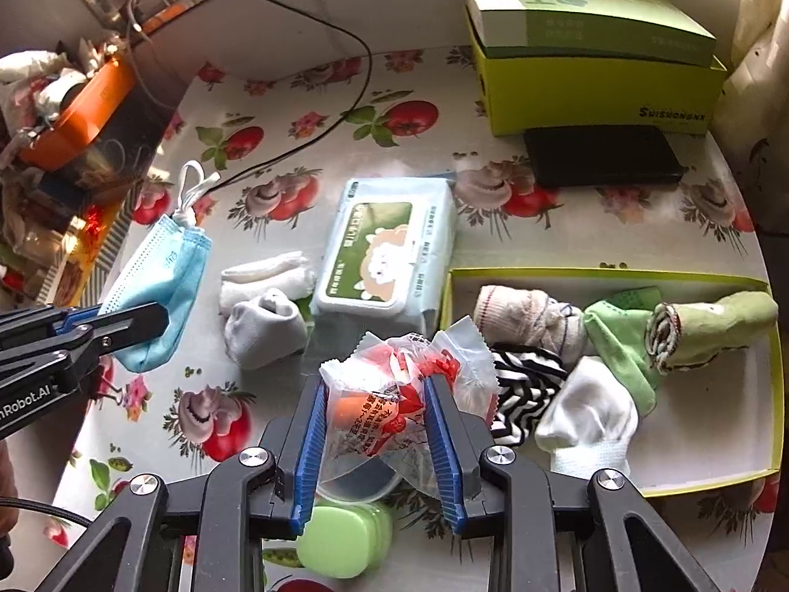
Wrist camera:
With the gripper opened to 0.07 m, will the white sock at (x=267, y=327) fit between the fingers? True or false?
True
